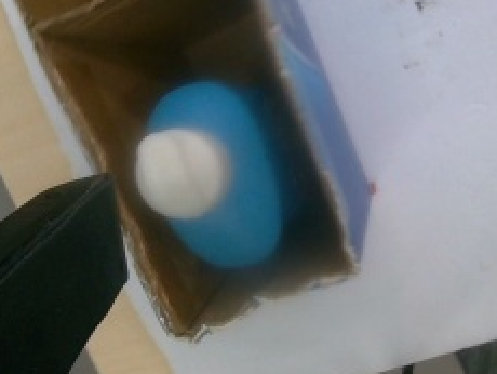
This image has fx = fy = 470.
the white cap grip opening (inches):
1.3
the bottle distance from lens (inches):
6.7
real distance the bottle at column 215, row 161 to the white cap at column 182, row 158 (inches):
0.5
